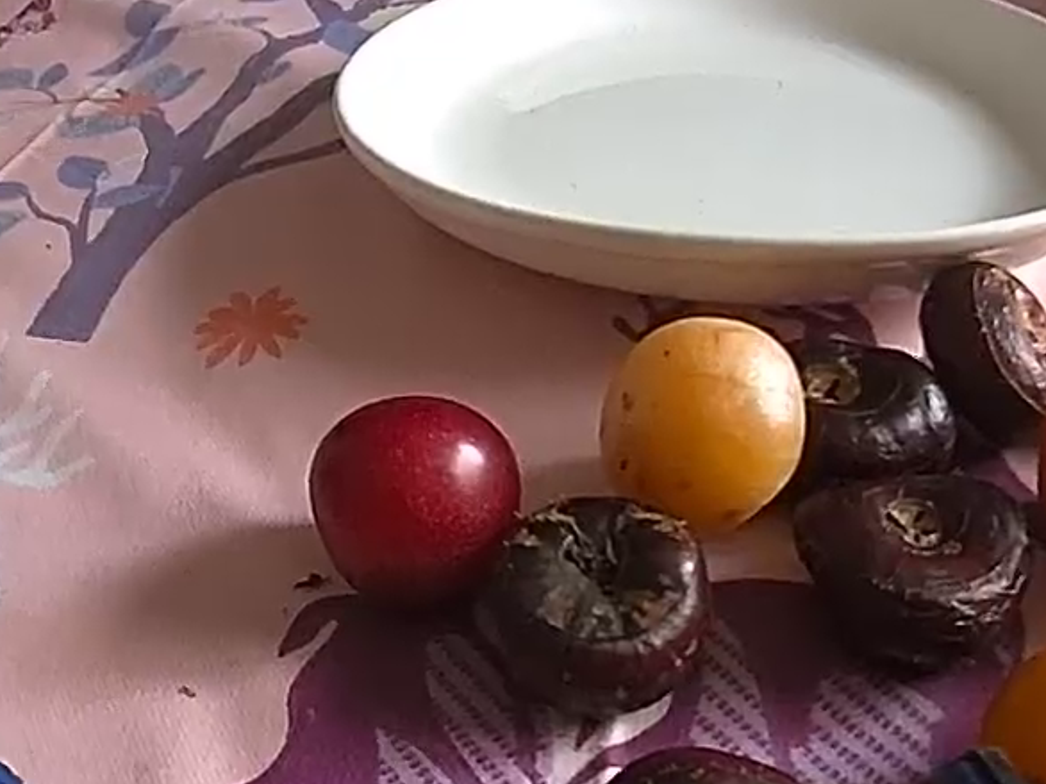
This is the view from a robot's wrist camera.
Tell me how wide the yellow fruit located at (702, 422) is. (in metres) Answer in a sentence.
The breadth of the yellow fruit located at (702, 422) is about 0.038 metres.
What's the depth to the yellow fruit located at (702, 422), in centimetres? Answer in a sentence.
Looking through the camera, the yellow fruit located at (702, 422) is about 19.5 centimetres away.
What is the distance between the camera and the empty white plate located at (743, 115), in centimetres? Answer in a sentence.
Measured from the camera, the empty white plate located at (743, 115) is 35.2 centimetres away.
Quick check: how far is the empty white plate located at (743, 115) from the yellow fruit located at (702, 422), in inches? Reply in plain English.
Straight-line distance, the empty white plate located at (743, 115) to the yellow fruit located at (702, 422): 7.8 inches.
